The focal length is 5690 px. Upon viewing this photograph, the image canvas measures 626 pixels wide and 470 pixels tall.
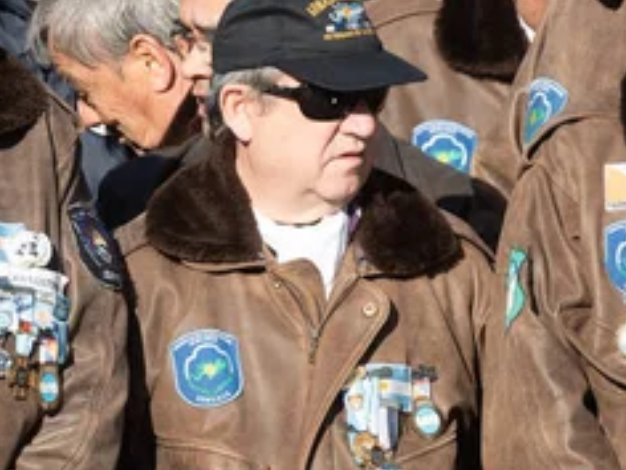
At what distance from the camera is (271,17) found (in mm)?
10780

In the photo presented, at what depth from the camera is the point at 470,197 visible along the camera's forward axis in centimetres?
1217

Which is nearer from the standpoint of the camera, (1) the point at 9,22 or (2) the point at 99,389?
(2) the point at 99,389

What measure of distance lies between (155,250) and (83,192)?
176mm

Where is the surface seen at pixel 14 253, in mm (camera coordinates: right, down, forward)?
(-541, 34, 10332)

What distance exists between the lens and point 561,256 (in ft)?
33.9

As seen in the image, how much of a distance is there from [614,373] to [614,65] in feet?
4.58

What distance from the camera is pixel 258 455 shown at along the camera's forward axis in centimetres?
1049

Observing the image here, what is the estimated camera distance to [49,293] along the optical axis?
33.9ft

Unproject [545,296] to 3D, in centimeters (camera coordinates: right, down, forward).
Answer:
(42, 11, 1032)

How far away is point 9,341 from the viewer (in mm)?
10230

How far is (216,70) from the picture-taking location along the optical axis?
10.8 meters

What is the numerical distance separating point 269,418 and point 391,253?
1.32 ft

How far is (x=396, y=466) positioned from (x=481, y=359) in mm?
422

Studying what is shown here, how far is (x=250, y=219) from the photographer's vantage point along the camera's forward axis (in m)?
10.7

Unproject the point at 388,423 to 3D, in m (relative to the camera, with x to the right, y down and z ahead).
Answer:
(0.14, 0.35, 10.49)

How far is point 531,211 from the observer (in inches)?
411

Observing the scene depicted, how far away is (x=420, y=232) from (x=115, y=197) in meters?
1.34

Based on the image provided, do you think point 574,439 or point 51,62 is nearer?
point 574,439

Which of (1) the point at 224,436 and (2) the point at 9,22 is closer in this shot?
(1) the point at 224,436

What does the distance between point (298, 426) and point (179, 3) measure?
1.84m
